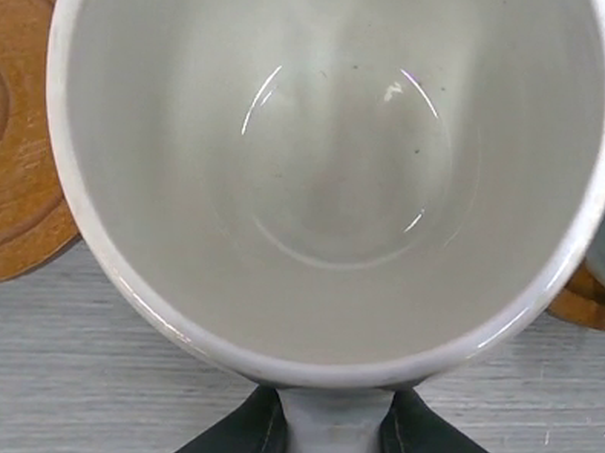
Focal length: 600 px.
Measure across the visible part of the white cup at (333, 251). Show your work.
Physical size ≈ 7.1 cm
Edges: (92, 251), (584, 251)
Size in the image = 584 − 92 = 492 px
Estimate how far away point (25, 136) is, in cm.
17.9
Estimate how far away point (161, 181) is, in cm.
11.4
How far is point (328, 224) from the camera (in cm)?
14.9
